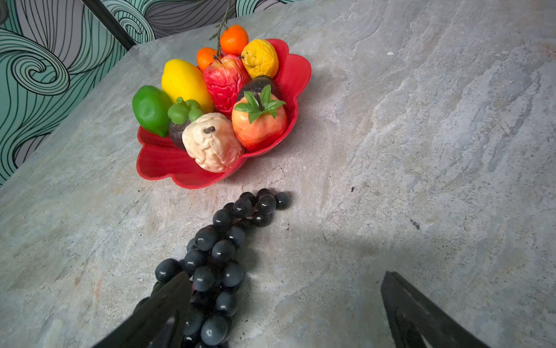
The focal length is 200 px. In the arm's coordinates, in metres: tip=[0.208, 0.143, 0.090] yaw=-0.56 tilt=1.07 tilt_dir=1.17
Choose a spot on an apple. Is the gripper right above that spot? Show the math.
Apple: pixel (226, 76)
Spot straight below the gripper: (313, 293)
Offset right in the image ≈ -0.088 m
Offset up in the image ≈ 0.236 m
Image right, in the arm's axes = (cos(yaw), sin(yaw)) = (cos(-0.56), sin(-0.56)) = (0.847, -0.531)
Image up, in the arm's axes = (-sin(yaw), cos(yaw)) = (0.531, 0.847)
Move = offset right × image right + offset up × image up = -0.088 × (0.847, -0.531) + 0.236 × (0.531, 0.847) = (0.051, 0.247) m
Goal = tip + move = (0.208, 0.143) + (0.051, 0.247) = (0.259, 0.390) m
Length of the move = √(0.051² + 0.247²) = 0.252 m
Lined up (within 0.02 m)? 0.252 ≥ 0.02, so no
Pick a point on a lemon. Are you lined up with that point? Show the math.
Lemon: pixel (259, 57)
Spot straight below the gripper: (313, 293)
Offset right in the image ≈ -0.043 m
Offset up in the image ≈ 0.260 m
Image right, in the arm's axes = (cos(yaw), sin(yaw)) = (cos(-0.56), sin(-0.56)) = (0.847, -0.531)
Image up, in the arm's axes = (-sin(yaw), cos(yaw)) = (0.531, 0.847)
Move = offset right × image right + offset up × image up = -0.043 × (0.847, -0.531) + 0.260 × (0.531, 0.847) = (0.102, 0.243) m
Goal = tip + move = (0.208, 0.143) + (0.102, 0.243) = (0.310, 0.386) m
Length of the move = √(0.102² + 0.243²) = 0.264 m
Lined up (within 0.02 m)? 0.264 ≥ 0.02, so no
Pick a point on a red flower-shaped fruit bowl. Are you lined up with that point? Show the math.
Red flower-shaped fruit bowl: pixel (163, 161)
Spot straight below the gripper: (313, 293)
Offset right in the image ≈ -0.185 m
Offset up in the image ≈ 0.145 m
Image right, in the arm's axes = (cos(yaw), sin(yaw)) = (cos(-0.56), sin(-0.56)) = (0.847, -0.531)
Image up, in the arm's axes = (-sin(yaw), cos(yaw)) = (0.531, 0.847)
Move = offset right × image right + offset up × image up = -0.185 × (0.847, -0.531) + 0.145 × (0.531, 0.847) = (-0.080, 0.221) m
Goal = tip + move = (0.208, 0.143) + (-0.080, 0.221) = (0.128, 0.364) m
Length of the move = √((-0.080)² + 0.221²) = 0.235 m
Lined up (within 0.02 m)? 0.235 ≥ 0.02, so no
